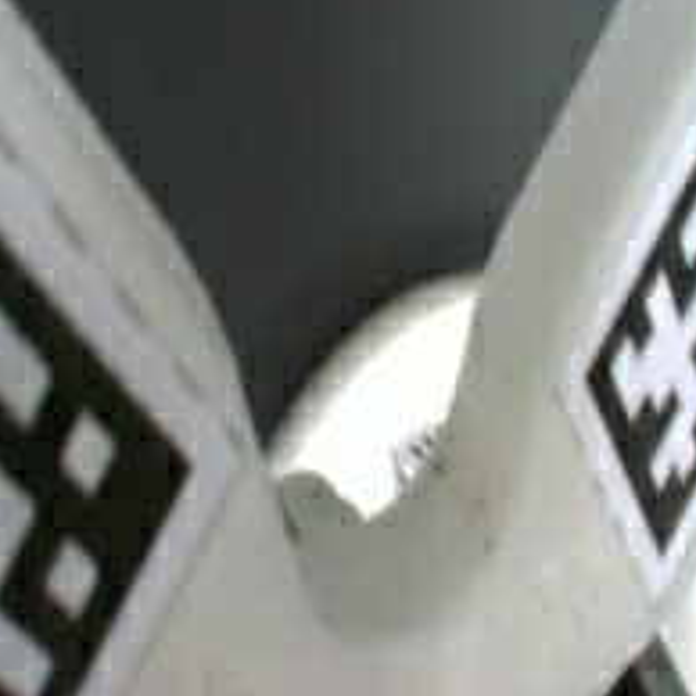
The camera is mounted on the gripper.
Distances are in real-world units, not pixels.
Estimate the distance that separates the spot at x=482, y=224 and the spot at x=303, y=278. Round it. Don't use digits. Seven centimetres.
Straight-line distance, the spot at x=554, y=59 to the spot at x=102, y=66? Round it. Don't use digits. Fifteen centimetres.
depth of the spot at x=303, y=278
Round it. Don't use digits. Nineteen centimetres.
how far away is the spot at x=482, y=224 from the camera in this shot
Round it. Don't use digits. Twenty centimetres.
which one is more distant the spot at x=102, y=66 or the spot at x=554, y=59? The spot at x=554, y=59.
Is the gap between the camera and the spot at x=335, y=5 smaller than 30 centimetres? Yes.
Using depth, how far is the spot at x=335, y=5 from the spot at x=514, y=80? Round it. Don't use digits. Six centimetres.
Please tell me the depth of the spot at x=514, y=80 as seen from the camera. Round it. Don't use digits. Twenty centimetres.
